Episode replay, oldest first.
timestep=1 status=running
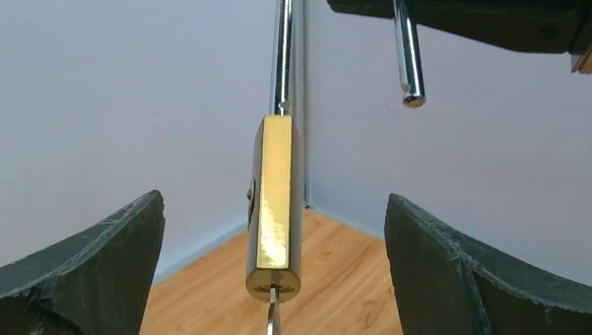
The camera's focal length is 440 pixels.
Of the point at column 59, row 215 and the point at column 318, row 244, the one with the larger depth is the point at column 318, row 244.
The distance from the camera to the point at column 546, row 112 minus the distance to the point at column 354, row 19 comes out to -13.1 centimeters.
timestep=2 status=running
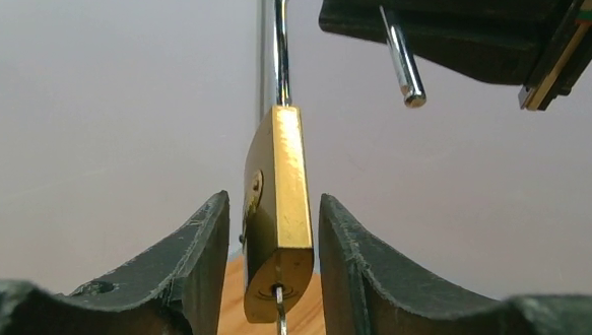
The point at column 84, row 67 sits 55.3 centimeters from the camera.
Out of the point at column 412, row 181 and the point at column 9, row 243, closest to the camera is the point at column 9, row 243.
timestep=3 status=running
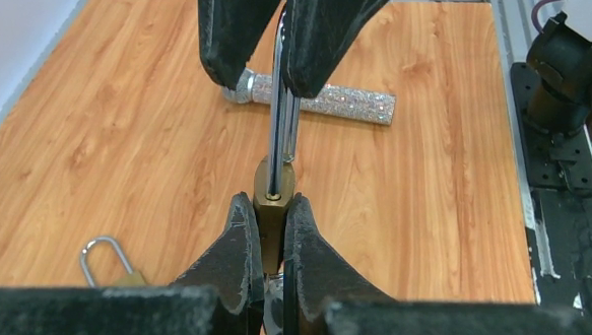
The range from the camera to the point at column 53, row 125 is 61.7 centimeters.
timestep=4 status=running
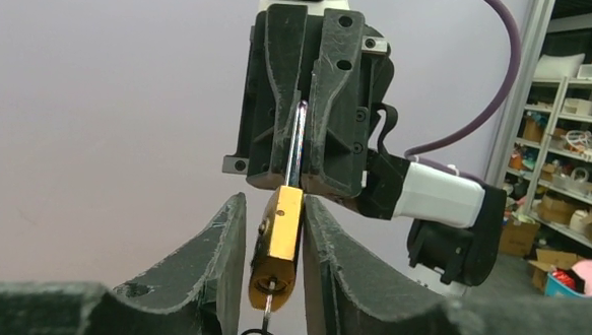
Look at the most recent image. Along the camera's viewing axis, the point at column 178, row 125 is 76.4 centimeters out.
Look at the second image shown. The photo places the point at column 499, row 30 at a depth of 15.5 centimeters.
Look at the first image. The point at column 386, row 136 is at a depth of 76.0 centimeters.
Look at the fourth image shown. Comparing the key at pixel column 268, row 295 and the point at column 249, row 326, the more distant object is the point at column 249, row 326.
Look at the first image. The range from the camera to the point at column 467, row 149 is 67.6 centimeters.
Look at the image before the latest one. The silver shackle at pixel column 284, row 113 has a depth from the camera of 12.2 centimeters.
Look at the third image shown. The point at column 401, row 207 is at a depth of 50.4 centimeters.
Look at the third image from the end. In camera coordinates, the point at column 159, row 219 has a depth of 71.1 centimeters.
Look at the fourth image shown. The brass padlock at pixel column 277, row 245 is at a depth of 11.9 centimeters.
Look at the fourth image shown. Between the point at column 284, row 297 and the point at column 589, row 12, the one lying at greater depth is the point at column 589, row 12.
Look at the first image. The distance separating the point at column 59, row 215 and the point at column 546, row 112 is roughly 64.8 centimeters.
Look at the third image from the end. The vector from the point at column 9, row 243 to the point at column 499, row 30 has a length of 57.8 centimeters.
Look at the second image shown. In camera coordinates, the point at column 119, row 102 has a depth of 60.5 centimeters.
